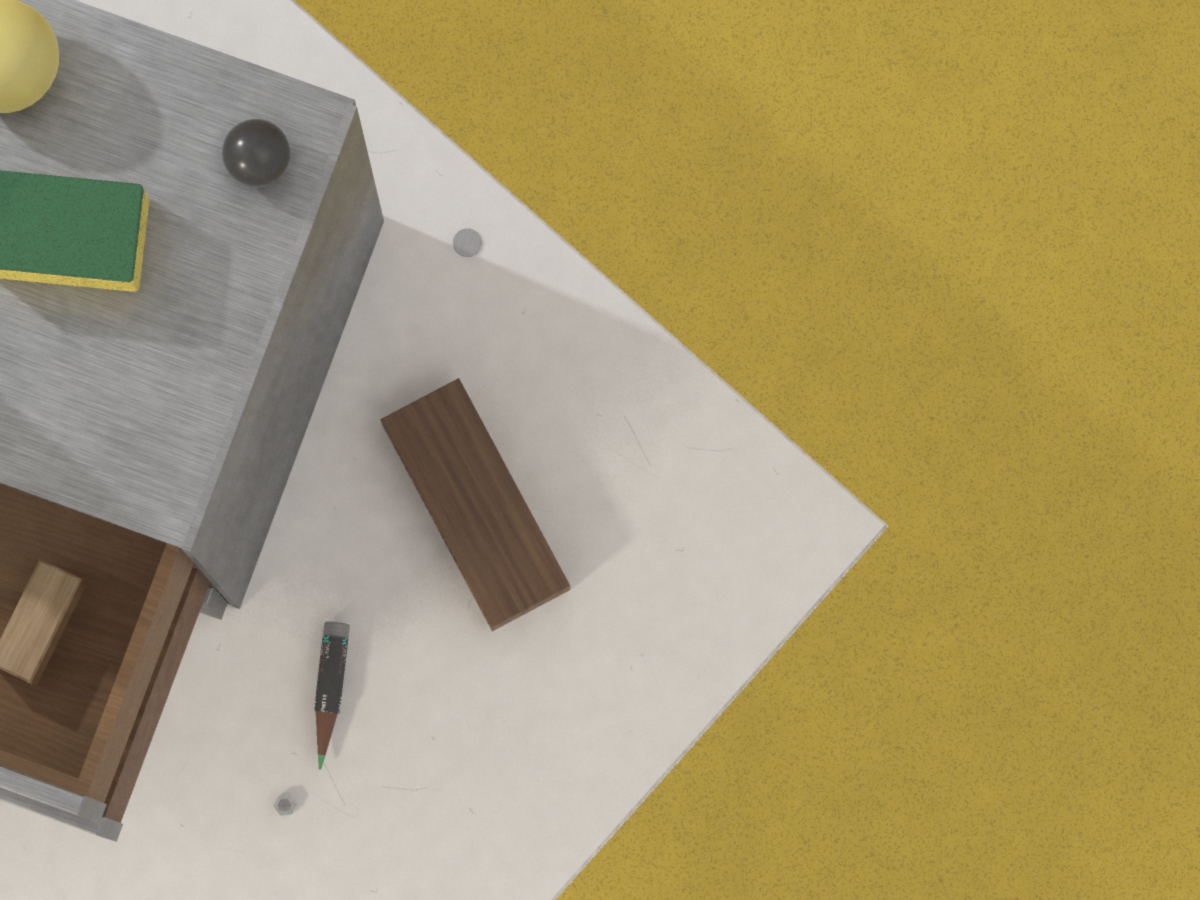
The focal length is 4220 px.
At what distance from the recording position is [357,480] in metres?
2.822

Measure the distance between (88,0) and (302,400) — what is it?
0.337 m

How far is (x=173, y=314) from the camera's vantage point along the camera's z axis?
2458mm

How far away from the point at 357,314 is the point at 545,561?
21.5 centimetres

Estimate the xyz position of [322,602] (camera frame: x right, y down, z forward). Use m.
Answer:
(-0.185, 0.102, 2.812)

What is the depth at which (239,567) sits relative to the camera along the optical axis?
272.1cm

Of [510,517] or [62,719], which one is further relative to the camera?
[510,517]

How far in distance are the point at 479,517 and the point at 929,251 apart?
1.053 m

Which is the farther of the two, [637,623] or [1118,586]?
[1118,586]

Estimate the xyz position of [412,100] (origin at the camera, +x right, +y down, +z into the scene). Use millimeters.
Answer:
(-167, -312, 3761)

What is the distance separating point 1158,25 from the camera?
3.775 metres

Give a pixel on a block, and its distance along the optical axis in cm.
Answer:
[39, 621], 252.6 cm

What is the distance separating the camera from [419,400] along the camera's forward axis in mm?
2797

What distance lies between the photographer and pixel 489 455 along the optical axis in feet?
9.163

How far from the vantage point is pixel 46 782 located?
2.431 meters

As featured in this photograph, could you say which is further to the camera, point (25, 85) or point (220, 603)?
point (220, 603)

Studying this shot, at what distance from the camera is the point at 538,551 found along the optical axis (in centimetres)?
278.5

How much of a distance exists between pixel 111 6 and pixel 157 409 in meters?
0.501
